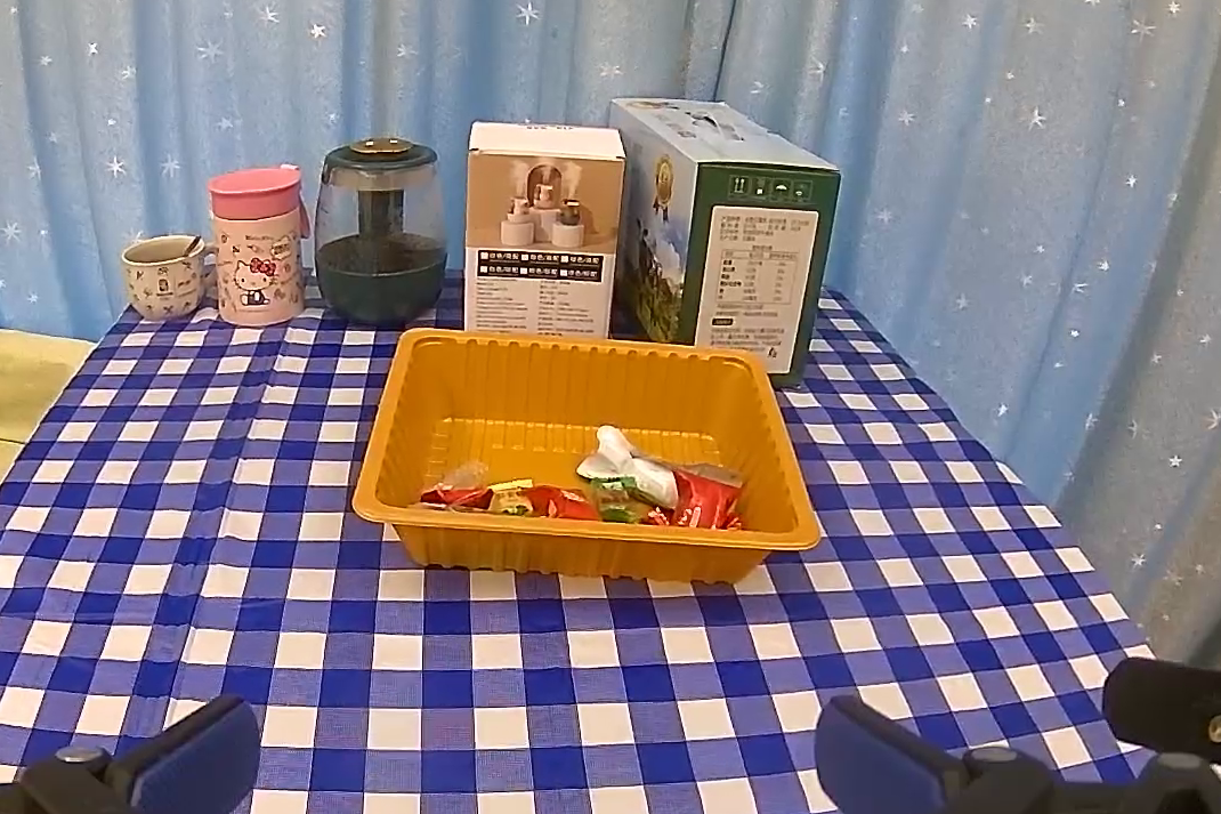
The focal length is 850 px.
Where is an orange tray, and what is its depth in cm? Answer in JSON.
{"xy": [446, 412], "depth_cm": 64.2}
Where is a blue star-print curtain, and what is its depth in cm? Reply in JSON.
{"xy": [1018, 115], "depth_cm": 80.9}
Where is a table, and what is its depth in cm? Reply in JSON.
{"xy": [446, 687], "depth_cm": 45.4}
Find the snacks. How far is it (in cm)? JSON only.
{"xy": [595, 492], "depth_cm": 57.6}
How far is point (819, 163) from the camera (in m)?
0.62
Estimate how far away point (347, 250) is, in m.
0.75
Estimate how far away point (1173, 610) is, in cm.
107.8
